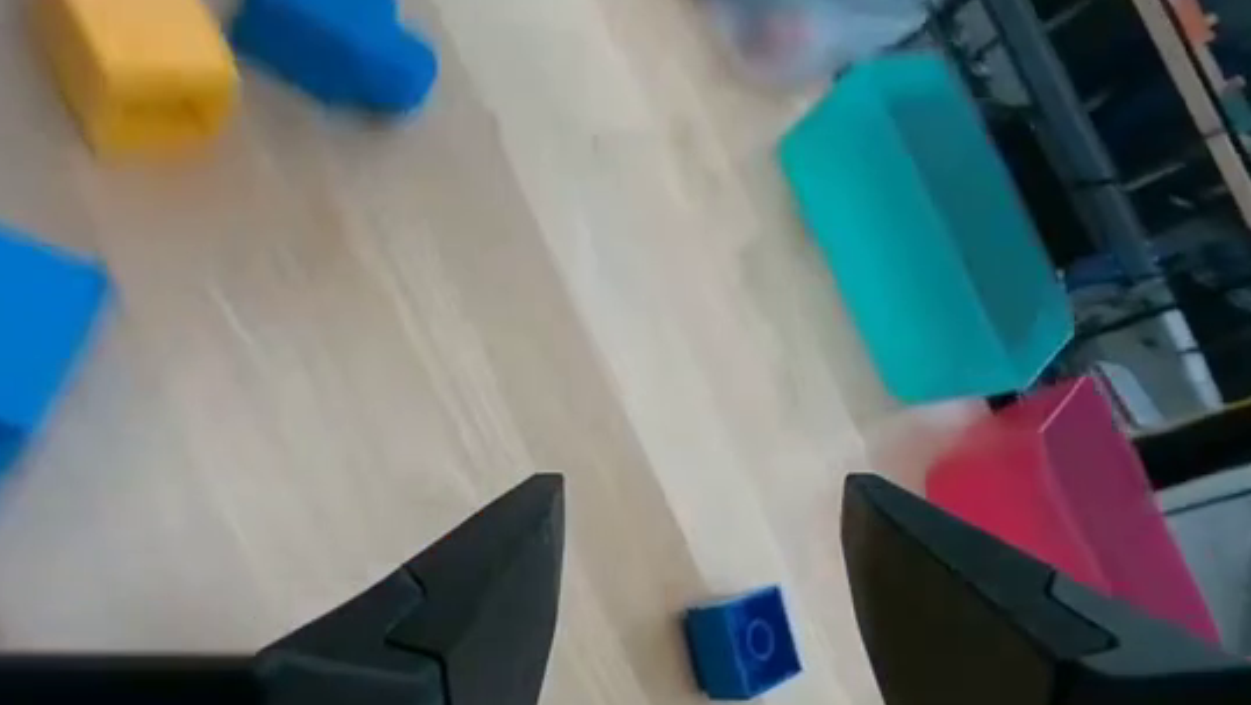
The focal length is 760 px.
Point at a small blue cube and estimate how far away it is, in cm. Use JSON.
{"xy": [738, 645], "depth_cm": 25.4}
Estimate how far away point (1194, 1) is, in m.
2.23
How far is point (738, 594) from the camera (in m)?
0.29
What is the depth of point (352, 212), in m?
0.24
